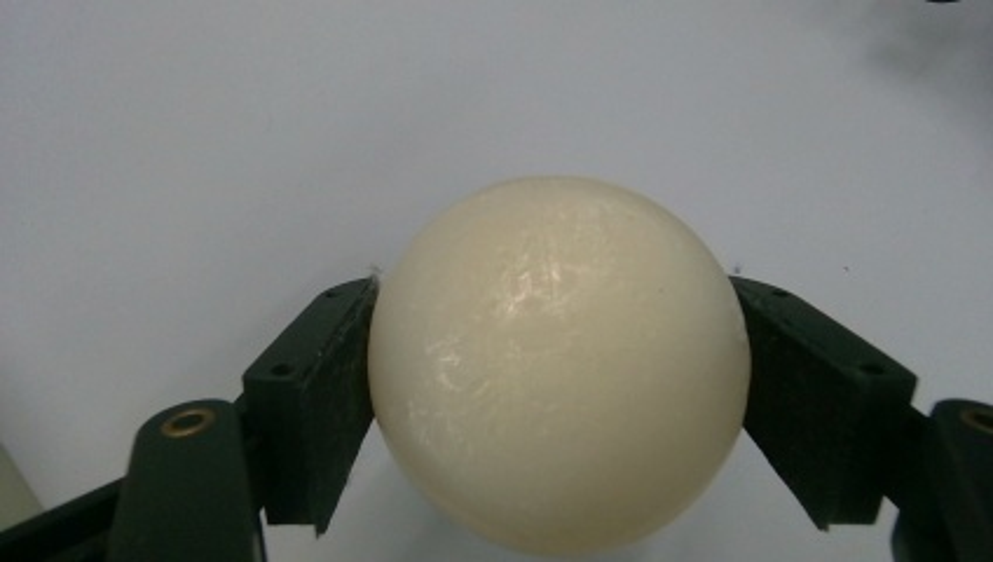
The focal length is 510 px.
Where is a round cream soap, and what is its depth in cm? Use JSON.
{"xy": [560, 345], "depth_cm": 7.3}
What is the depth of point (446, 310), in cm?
7.7
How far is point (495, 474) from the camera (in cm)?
7.0
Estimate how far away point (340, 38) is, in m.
0.224
